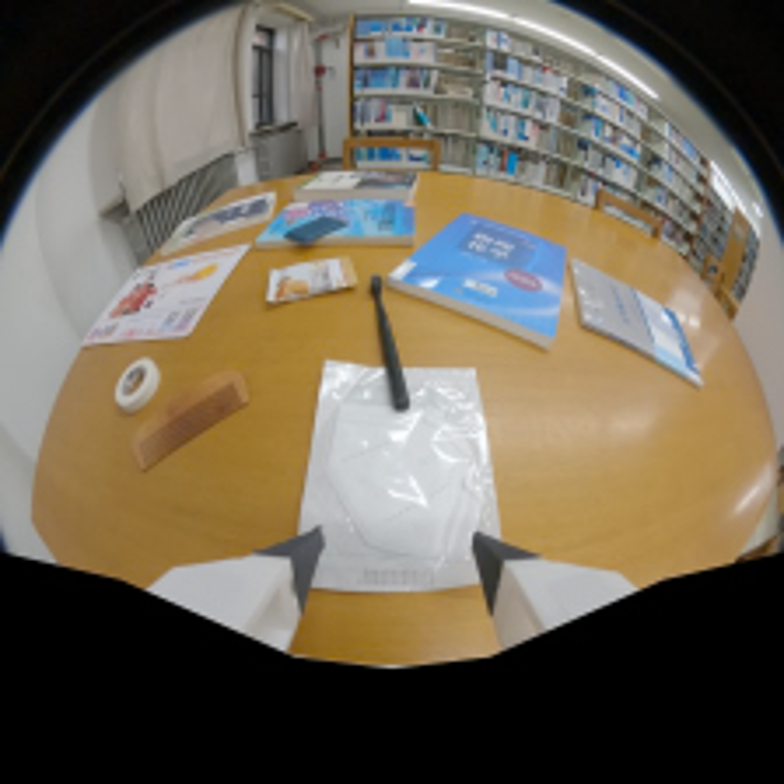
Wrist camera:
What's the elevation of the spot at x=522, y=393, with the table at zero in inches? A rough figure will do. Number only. 0
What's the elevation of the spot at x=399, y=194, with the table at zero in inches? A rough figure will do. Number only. 1
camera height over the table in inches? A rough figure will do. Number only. 9
